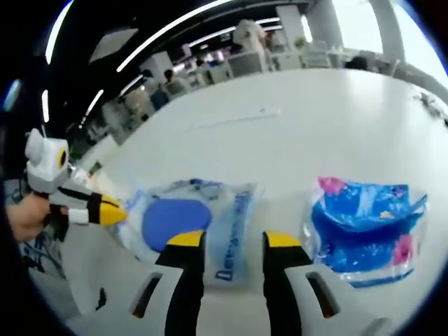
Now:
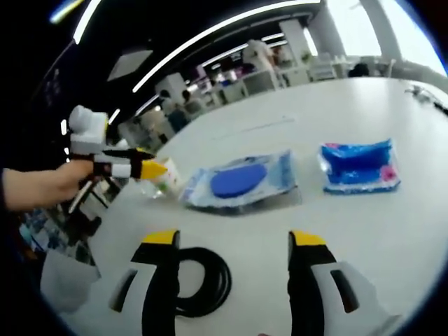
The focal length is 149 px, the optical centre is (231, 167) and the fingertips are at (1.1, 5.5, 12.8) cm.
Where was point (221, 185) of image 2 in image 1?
[152, 226]
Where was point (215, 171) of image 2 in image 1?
[153, 196]
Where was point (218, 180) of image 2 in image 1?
[151, 215]
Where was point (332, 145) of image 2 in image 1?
[329, 185]
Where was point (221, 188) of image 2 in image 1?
[151, 231]
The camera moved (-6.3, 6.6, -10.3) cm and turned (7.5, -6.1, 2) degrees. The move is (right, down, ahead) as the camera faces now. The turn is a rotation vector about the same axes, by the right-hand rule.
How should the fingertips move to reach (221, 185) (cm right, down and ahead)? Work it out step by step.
Same point in image 1: (152, 226)
Lens distortion: too large to triangulate
Depth by eye: about 26.1 cm
Right of the camera = (x - centre x) * depth / focal length = (221 - 231) * 26.1 / 149 = -1.8 cm
Down from the camera = (y - centre y) * depth / focal length = (185 - 167) * 26.1 / 149 = 3.2 cm
Offset = (right, down, depth) - fingertips = (-1.8, 3.2, 26.1) - (1.1, 5.5, 12.8) = (-2.9, -2.3, 13.3) cm
Would closing now pinch that exact spot? no
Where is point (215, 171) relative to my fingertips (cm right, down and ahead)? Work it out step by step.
Same point in image 1: (153, 196)
Lens distortion: large, but it has little effect on this depth
With the camera's turn undone = (153, 196) rotated by (-7.5, 6.1, -2) degrees = (171, 217)
Shift in y = 217 - 171 = 46 px
Pixels from centre = 217 - 167 = 50 px
Depth = (focal length * move down - pixels from centre * move ahead) / shift = (149 * 6.6 - 50 * (-10.3)) / 46 = (983.4 - (-515)) / 46 = 1498.4 / 46 = 32.6 cm
Right of the camera: about -3.7 cm
Down from the camera: about 0.9 cm
Offset = (right, down, depth) - fingertips = (-3.7, 0.9, 32.6) - (1.1, 5.5, 12.8) = (-4.8, -4.6, 19.8) cm
Would closing now pinch that exact spot? no
